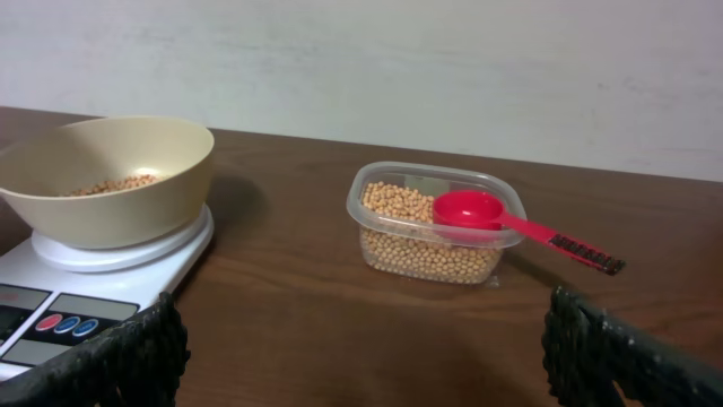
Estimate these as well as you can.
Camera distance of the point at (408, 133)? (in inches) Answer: 23.9 inches.
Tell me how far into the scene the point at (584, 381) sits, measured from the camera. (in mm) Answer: 75 millimetres.
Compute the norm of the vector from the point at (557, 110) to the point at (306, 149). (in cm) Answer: 39.8 centimetres.
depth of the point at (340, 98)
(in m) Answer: 0.588 metres.
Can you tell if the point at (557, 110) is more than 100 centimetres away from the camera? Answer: No.
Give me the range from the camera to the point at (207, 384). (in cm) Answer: 25.1 centimetres.
